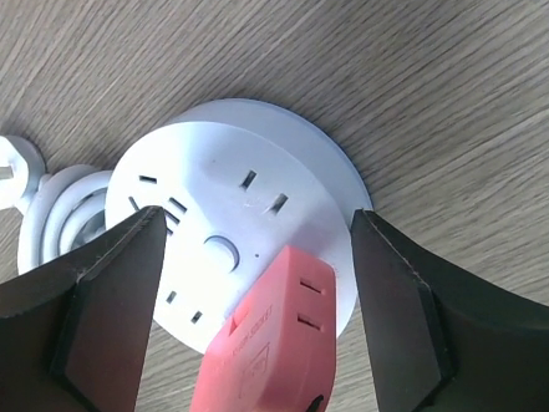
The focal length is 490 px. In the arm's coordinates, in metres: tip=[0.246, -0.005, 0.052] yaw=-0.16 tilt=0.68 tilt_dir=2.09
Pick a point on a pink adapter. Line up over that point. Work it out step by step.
Pink adapter: at (268, 370)
Where the gripper would land: (277, 198)
Offset right in the picture ≈ 0.021 m
Offset up in the picture ≈ -0.024 m
Picture right, in the arm's axes = (cos(yaw), sin(yaw)) = (cos(-0.16), sin(-0.16)) = (0.987, -0.159)
Picture up, in the arm's axes = (-sin(yaw), cos(yaw)) = (0.159, 0.987)
Move = offset right · picture right + offset up · picture up = 0.021 · (0.987, -0.159) + (-0.024) · (0.159, 0.987) = (0.017, -0.027) m
Target = tip + move = (0.246, -0.005) + (0.017, -0.027) = (0.263, -0.032) m
Distance to move = √(0.017² + (-0.027)²) = 0.032 m
Lined up to begin with (within 0.02 m)? 0.032 ≥ 0.02, so no
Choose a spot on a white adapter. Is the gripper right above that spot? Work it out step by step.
White adapter: at (248, 182)
Where the gripper would land: (277, 198)
Offset right in the picture ≈ -0.011 m
Offset up in the picture ≈ 0.004 m
Picture right, in the arm's axes = (cos(yaw), sin(yaw)) = (cos(-0.16), sin(-0.16)) = (0.987, -0.159)
Picture up, in the arm's axes = (-sin(yaw), cos(yaw)) = (0.159, 0.987)
Move = offset right · picture right + offset up · picture up = -0.011 · (0.987, -0.159) + 0.004 · (0.159, 0.987) = (-0.010, 0.006) m
Target = tip + move = (0.246, -0.005) + (-0.010, 0.006) = (0.236, 0.001) m
Distance to move = √((-0.010)² + 0.006²) = 0.012 m
Lined up (within 0.02 m)? 0.012 < 0.02, so yes
